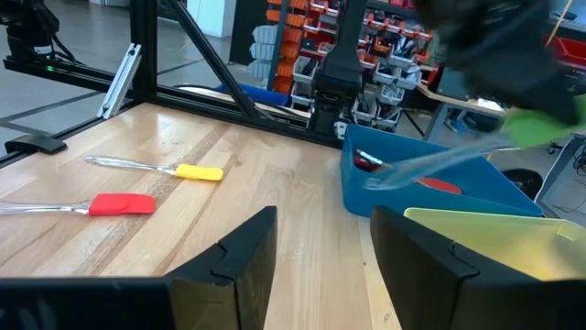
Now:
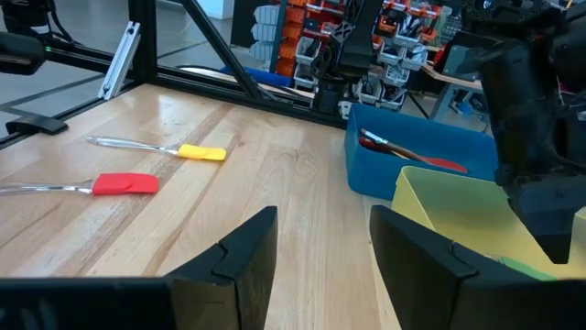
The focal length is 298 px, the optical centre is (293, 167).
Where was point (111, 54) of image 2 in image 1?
[112, 74]
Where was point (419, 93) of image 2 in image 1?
[415, 110]
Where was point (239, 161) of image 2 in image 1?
[236, 181]
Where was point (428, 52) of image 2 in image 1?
[423, 72]
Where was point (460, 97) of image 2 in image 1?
[454, 115]
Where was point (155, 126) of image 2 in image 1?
[153, 146]
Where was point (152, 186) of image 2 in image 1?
[149, 207]
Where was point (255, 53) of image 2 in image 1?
[253, 71]
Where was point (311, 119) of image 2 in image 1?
[307, 139]
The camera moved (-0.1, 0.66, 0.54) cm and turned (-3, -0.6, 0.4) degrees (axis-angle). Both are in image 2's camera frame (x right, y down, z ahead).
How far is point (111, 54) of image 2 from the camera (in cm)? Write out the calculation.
In image 1: (112, 74)
Lens distortion: small
With the camera's turn undone = (112, 74) rotated by (3, 0.6, -0.4) degrees = (112, 59)
Disparity in y = 59 − 54 = 5 px, too small to triangulate
Estimated depth ≈ 61.5 cm
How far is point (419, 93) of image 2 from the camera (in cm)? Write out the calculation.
In image 1: (415, 110)
Lens distortion: small
With the camera's turn undone = (415, 110) rotated by (3, 0.6, -0.4) degrees = (420, 92)
Disparity in x = 420 − 419 = 1 px, too small to triangulate
Estimated depth ≈ 344.4 cm
